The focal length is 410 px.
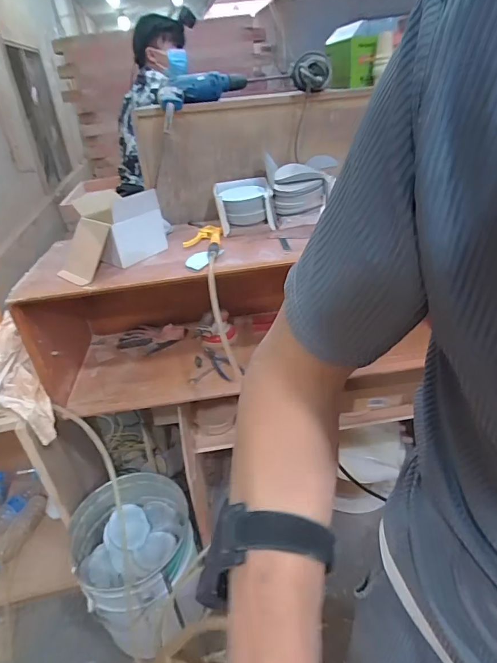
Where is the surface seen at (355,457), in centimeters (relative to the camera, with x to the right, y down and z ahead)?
(33.7, 39.5, 133.5)

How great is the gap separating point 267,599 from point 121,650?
1.147 m

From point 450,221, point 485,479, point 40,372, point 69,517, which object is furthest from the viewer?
point 69,517

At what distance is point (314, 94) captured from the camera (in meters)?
1.005

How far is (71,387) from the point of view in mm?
1063

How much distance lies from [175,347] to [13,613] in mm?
926

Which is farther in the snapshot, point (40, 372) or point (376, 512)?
point (376, 512)

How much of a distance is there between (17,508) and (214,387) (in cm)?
86.2

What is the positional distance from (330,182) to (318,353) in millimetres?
832

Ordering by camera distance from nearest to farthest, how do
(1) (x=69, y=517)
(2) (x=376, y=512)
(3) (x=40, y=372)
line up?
(3) (x=40, y=372) → (1) (x=69, y=517) → (2) (x=376, y=512)

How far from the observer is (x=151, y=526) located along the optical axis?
1203mm

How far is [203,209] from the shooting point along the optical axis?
1.163 metres

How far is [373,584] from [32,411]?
2.585 feet

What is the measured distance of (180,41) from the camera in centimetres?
177.2

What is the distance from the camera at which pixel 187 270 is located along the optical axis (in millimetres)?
862

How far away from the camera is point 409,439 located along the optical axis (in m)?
1.596

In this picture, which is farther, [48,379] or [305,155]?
[305,155]

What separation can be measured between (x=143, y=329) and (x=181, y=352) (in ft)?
0.531

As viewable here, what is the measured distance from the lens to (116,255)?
0.898m

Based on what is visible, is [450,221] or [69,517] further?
[69,517]

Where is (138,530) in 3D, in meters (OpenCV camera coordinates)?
(-0.305, 0.549, 1.169)

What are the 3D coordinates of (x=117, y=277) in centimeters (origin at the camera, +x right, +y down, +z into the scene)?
(-27.4, -11.4, 85.6)

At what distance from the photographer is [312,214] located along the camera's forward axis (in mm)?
996
